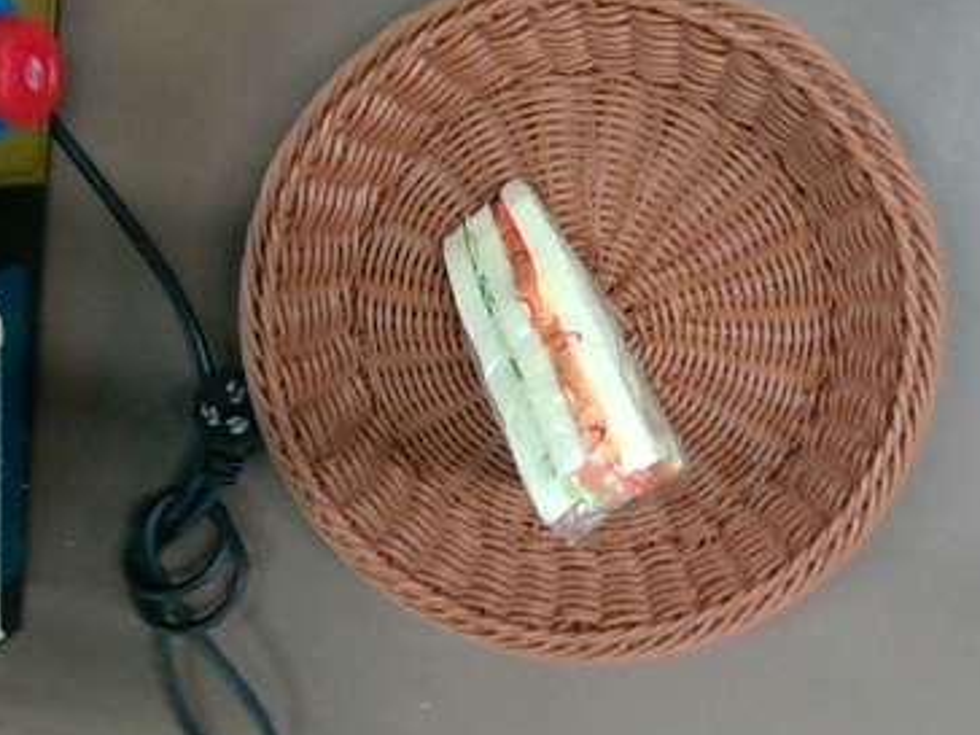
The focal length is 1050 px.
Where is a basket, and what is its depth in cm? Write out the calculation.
Location: (809, 179)
Edges: (240, 313), (943, 313)
Size in the image = 943 − 240 = 703 px
Physical size ≈ 29.0 cm
Depth = focal length × physical size ÷ size in the image = 1050 × 29.0 ÷ 703 = 43.3 cm
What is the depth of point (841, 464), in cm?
46.0
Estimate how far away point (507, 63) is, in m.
0.43
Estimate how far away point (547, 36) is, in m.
0.42
